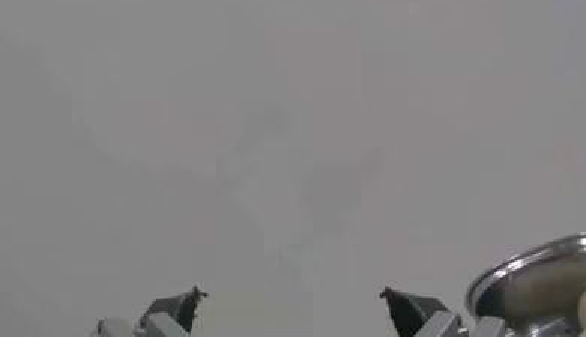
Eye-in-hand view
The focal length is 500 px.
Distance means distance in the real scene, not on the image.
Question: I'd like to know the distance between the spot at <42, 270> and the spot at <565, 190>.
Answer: 69.7 centimetres

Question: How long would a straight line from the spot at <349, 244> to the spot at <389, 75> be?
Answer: 22.3 centimetres

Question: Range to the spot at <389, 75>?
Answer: 64.1 centimetres

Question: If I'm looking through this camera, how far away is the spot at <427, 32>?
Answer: 63.7 centimetres

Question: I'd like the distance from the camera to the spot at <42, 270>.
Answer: 64.3 centimetres

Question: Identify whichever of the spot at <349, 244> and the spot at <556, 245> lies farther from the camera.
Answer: the spot at <349, 244>

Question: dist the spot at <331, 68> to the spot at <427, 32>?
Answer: 12.8 centimetres

